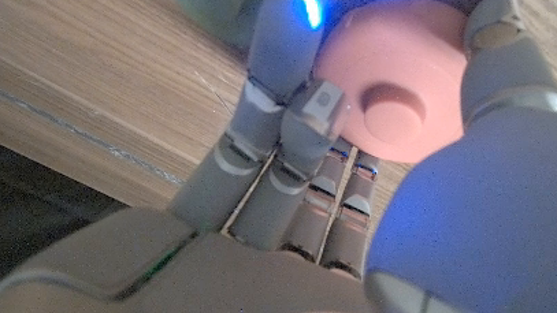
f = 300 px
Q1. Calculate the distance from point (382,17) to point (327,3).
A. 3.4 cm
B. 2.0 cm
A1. B.

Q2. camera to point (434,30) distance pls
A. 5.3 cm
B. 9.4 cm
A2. B.

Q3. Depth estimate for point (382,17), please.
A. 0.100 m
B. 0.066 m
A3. A.

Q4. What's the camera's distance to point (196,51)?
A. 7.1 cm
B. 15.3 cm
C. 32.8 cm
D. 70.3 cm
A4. B.

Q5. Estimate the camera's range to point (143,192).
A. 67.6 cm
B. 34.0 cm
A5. B.

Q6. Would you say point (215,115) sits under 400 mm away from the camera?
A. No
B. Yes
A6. B.

